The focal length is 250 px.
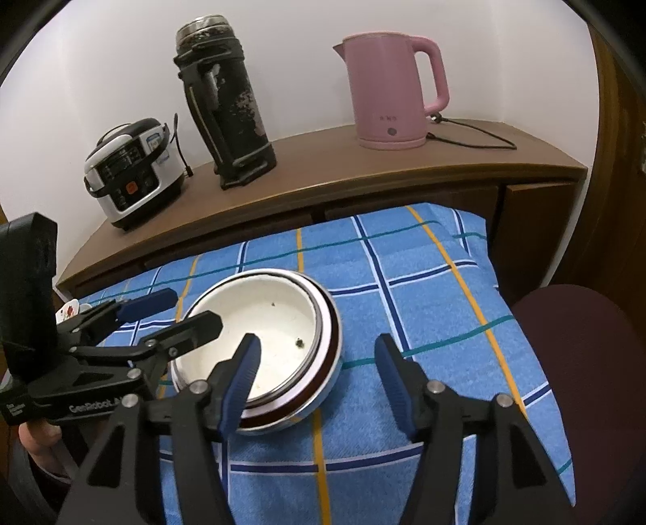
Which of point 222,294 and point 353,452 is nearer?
point 353,452

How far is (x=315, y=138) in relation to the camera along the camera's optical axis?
0.550 metres

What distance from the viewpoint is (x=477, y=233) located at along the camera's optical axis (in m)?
0.294

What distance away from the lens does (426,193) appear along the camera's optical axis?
0.346 metres

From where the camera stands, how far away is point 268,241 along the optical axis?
337 millimetres

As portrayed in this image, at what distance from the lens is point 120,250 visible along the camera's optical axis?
1.188ft

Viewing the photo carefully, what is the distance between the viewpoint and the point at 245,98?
32.3 cm

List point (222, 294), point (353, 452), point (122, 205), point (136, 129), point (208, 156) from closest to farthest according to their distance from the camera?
point (353, 452) < point (222, 294) < point (136, 129) < point (122, 205) < point (208, 156)

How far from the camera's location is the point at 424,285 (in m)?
0.229

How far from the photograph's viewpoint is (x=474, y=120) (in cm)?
55.5

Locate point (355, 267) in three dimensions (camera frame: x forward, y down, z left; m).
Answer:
(0.264, -0.010, -0.043)

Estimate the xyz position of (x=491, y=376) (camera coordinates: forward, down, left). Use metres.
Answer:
(0.149, 0.081, -0.142)

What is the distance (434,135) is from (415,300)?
0.404 meters

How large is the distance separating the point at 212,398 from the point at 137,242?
0.421 m

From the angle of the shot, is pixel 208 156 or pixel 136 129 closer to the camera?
pixel 136 129

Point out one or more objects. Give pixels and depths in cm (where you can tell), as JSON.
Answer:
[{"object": "pink kettle", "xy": [391, 89], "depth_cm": 32.0}, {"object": "worn black flask", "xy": [226, 100], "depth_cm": 30.6}, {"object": "rice cooker", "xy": [128, 174], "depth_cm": 34.2}, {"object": "wooden counter", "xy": [363, 177], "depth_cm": 32.7}, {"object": "maroon seat", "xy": [577, 326]}, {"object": "cloth", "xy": [424, 291], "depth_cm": 22.4}]

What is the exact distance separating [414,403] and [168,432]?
3.32 inches

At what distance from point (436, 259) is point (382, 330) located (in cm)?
10.6
